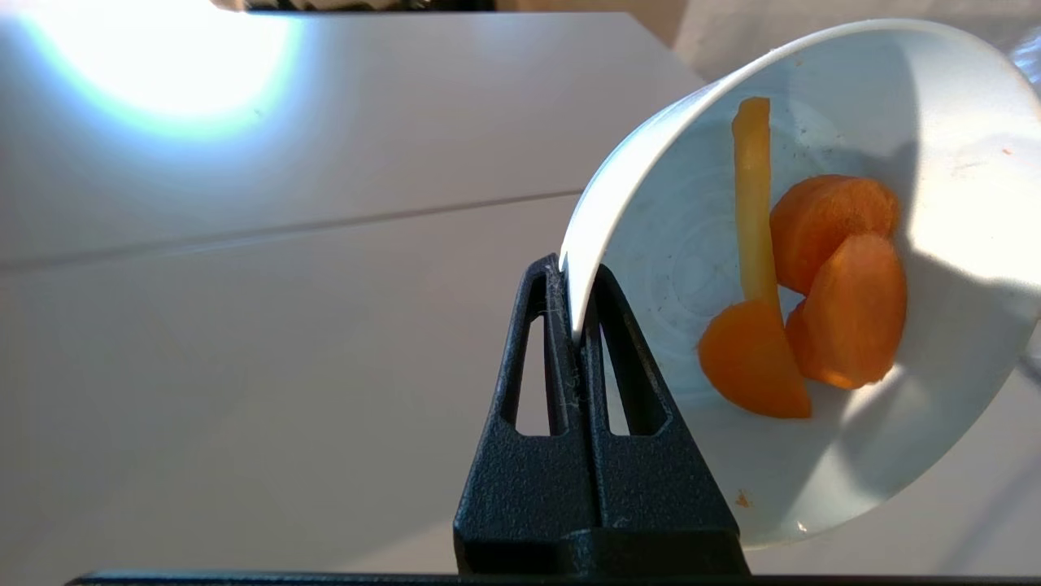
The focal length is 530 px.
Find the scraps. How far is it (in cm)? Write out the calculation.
Position in the image: (821, 318)
Opposite edges: (827, 383), (875, 234)
Size in pixels = sqrt((875 - 827)^2 + (383 - 234)^2) = 157 px
Physical size: about 5.0 cm
Depth = focal length * physical size / size in pixels = 530 * 5.0 / 157 = 16.9 cm
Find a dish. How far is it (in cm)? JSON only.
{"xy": [936, 203], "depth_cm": 16.2}
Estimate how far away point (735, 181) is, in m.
0.157
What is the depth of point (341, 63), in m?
0.519
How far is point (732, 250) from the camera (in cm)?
17.6
